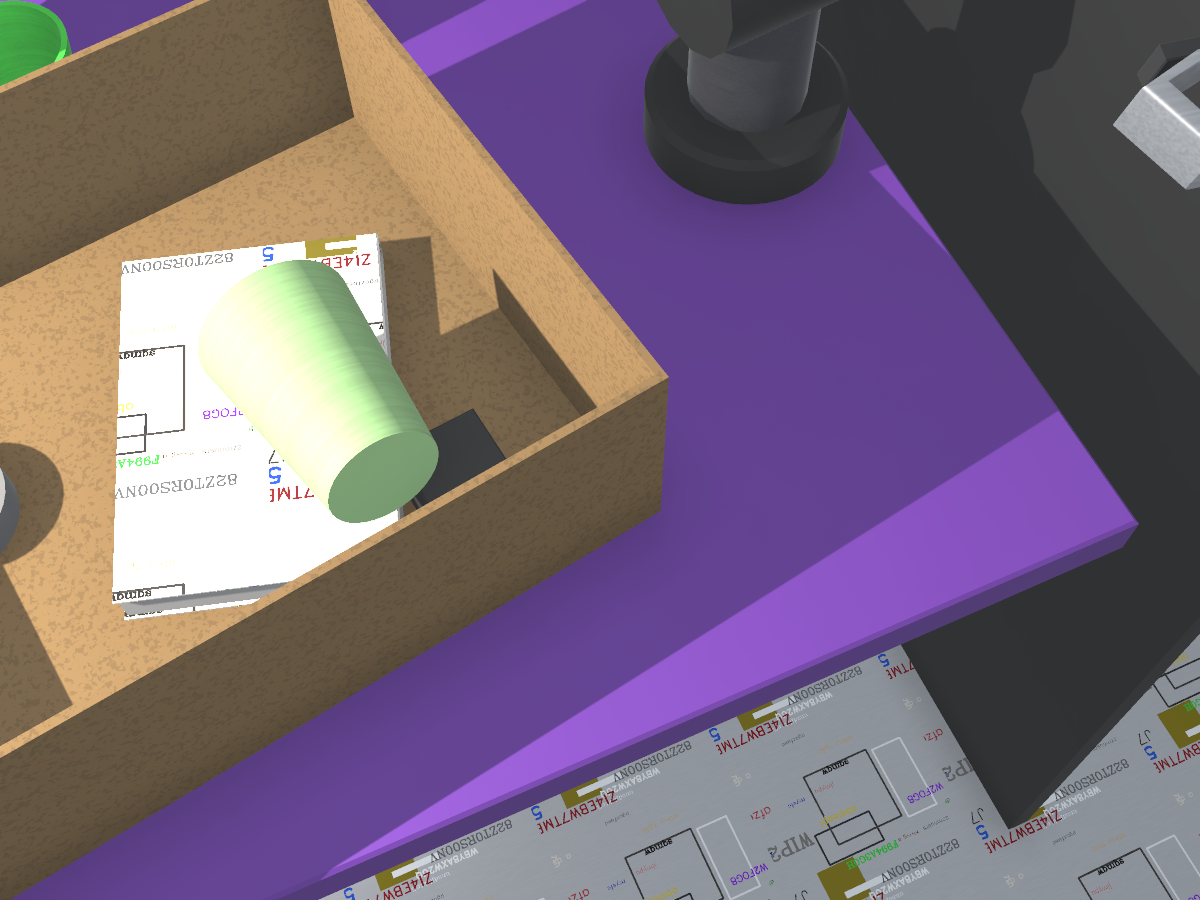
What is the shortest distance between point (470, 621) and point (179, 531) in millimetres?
139

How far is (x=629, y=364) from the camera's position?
2.022 ft

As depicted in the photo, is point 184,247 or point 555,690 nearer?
point 555,690

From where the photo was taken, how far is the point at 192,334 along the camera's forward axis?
723mm

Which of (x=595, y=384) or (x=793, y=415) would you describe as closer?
(x=595, y=384)

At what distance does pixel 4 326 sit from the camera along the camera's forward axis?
75.0 cm

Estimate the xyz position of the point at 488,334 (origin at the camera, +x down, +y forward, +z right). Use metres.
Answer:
(-0.059, 0.745, -0.057)

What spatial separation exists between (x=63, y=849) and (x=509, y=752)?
7.42 inches

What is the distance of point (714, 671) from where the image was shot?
2.162 feet

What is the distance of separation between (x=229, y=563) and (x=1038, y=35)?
0.53 meters

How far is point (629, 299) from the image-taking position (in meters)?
0.76

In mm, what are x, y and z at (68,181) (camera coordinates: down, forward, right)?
(-135, 734, -266)

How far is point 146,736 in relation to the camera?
1.872 feet

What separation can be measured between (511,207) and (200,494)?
197 mm

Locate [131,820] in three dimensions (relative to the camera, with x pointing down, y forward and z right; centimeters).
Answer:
(15.7, 62.2, -19.9)

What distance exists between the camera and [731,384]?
733 mm

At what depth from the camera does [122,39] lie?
68.8cm

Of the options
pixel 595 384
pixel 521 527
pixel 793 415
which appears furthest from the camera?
pixel 793 415

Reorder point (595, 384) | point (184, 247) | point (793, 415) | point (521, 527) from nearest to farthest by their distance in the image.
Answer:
point (521, 527)
point (595, 384)
point (793, 415)
point (184, 247)

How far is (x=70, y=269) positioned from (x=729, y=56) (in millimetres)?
358

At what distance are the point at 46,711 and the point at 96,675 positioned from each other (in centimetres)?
2.6

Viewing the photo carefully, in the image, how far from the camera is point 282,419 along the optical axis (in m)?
0.62
